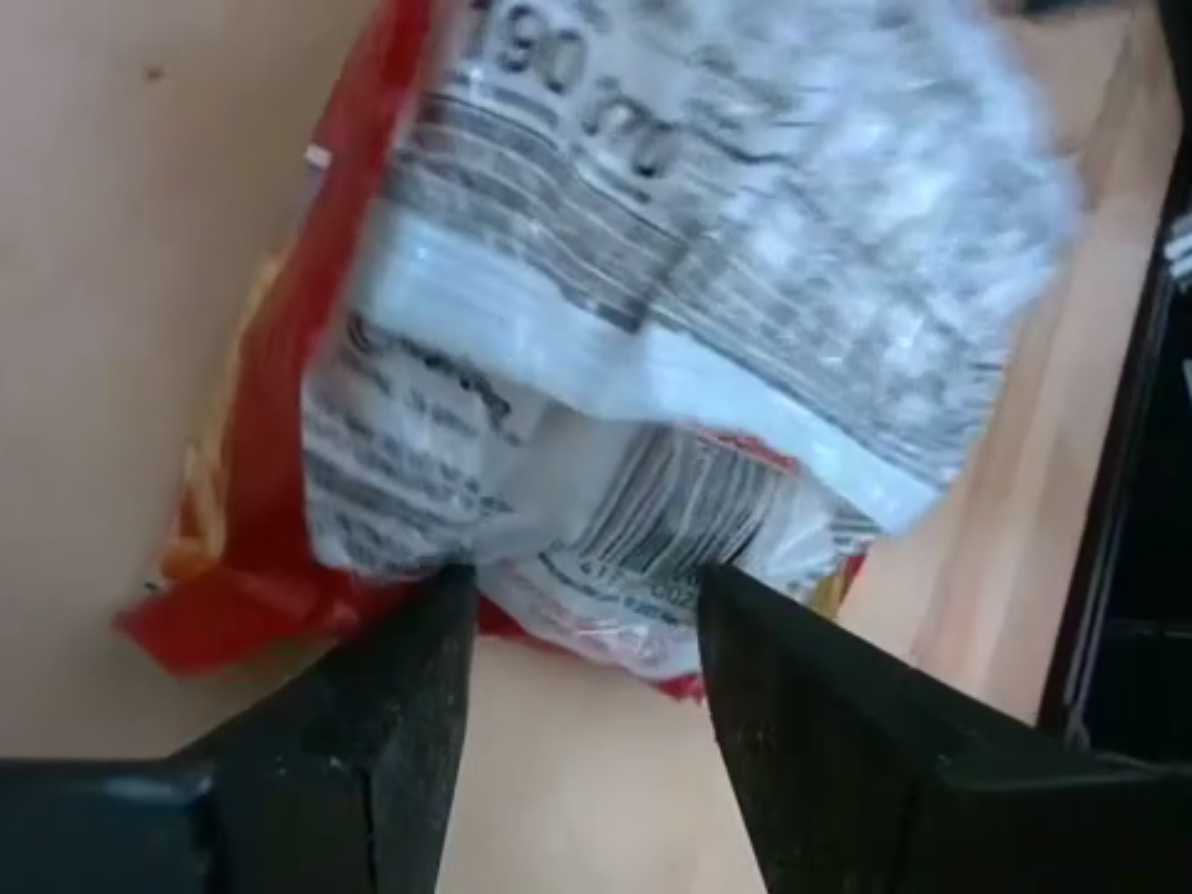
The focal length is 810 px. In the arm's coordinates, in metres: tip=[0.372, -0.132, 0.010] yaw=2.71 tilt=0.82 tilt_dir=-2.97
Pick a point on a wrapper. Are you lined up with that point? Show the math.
Wrapper: at (587, 597)
Going straight down, the gripper lands at: (580, 595)
Gap right in the picture ≈ -0.004 m
Gap up in the picture ≈ 0.001 m
Picture right, in the arm's axes = (cos(yaw), sin(yaw)) = (cos(2.71), sin(2.71)) = (-0.908, 0.418)
Picture up, in the arm's axes = (-sin(yaw), cos(yaw)) = (-0.418, -0.908)
Move = gap right × picture right + gap up × picture up = -0.004 × (-0.908, 0.418) + 0.001 × (-0.418, -0.908) = (0.003, -0.003) m
New position = tip + move = (0.372, -0.132) + (0.003, -0.003) = (0.375, -0.135) m
Length of the move = √(0.003² + (-0.003)²) = 0.004 m
Lined up (within 0.02 m)? 0.004 < 0.02, so yes
